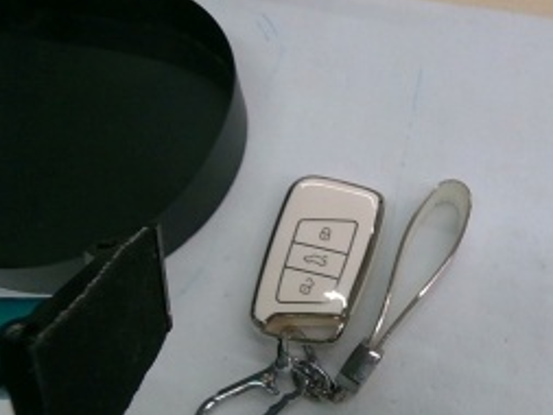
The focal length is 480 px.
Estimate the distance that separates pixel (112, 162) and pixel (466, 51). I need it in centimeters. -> Approx. 18.2 centimeters
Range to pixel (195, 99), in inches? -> Approx. 9.4 inches
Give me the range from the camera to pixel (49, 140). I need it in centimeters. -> Approx. 23.9 centimeters
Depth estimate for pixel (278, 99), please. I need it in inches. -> Approx. 9.3 inches
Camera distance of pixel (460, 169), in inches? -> Approx. 8.1 inches
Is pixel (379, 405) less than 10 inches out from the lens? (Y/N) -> Y
